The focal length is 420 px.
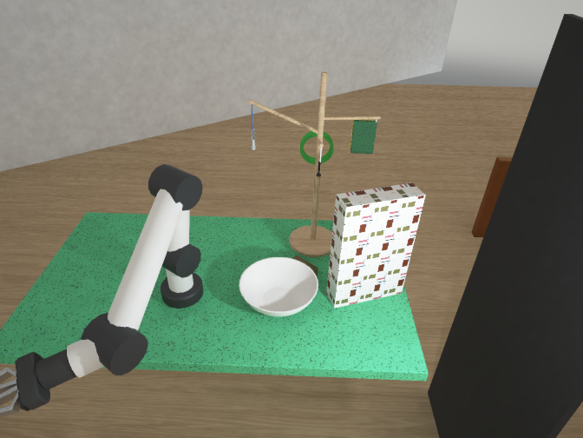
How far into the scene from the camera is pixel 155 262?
0.804 metres

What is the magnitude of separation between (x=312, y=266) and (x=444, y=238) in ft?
6.315

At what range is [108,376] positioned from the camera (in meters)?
1.884

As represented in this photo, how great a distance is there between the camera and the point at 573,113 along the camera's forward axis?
0.951m

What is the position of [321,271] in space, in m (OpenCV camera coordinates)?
(0.080, 0.141, 1.138)

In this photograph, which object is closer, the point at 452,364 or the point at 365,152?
the point at 365,152

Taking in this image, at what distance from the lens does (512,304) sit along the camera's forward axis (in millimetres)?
1182

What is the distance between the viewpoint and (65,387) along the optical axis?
1.836 m

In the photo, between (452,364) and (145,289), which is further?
(452,364)

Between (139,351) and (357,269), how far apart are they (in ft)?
1.626

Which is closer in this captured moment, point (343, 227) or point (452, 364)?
point (343, 227)

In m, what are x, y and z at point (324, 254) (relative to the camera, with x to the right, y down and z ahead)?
(0.090, 0.098, 1.181)

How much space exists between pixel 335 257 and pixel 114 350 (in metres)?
0.494

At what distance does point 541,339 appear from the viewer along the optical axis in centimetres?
103.9

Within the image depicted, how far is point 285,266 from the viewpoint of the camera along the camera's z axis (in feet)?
3.591

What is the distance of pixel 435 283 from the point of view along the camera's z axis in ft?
7.964

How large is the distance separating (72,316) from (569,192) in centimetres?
116.8
